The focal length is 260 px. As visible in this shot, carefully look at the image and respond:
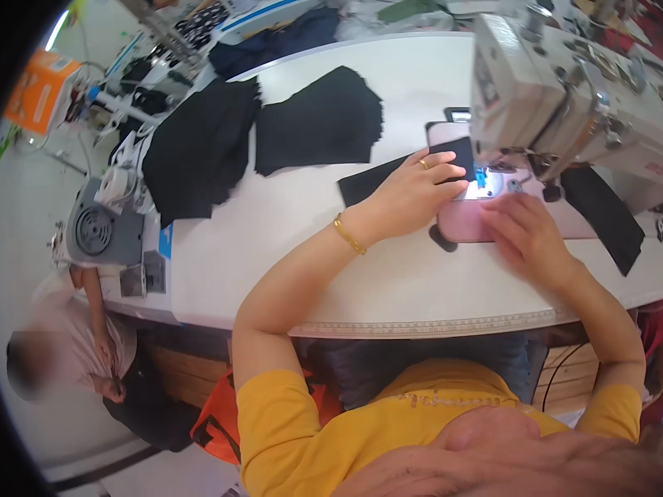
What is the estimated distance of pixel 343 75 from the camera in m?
0.376

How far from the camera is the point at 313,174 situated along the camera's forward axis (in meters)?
0.369

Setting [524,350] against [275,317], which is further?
[524,350]

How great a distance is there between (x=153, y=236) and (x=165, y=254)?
0.082 meters

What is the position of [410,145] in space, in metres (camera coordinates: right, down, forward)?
(0.107, -0.146, 0.325)

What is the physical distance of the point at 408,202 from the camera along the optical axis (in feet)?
0.843

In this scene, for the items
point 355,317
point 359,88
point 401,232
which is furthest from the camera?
point 359,88

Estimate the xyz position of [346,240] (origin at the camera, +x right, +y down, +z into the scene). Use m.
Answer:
(0.016, -0.009, 0.272)

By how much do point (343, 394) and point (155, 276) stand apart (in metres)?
0.499

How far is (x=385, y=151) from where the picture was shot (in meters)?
0.336

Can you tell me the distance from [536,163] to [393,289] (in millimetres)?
222

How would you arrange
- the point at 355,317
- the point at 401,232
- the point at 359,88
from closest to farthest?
1. the point at 401,232
2. the point at 355,317
3. the point at 359,88

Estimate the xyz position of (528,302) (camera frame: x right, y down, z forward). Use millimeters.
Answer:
(243, 66, 243)

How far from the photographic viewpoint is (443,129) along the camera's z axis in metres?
0.314

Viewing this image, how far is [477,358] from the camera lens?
0.372 metres

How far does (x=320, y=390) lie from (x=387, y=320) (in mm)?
305

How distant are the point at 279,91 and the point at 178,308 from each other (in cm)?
46.1

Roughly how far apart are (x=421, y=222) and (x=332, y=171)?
0.534 ft

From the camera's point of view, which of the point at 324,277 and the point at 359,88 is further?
the point at 359,88

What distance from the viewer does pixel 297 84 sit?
0.405m

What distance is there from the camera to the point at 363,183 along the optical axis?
0.341 meters

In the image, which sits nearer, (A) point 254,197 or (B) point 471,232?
(B) point 471,232

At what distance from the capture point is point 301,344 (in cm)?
67.9
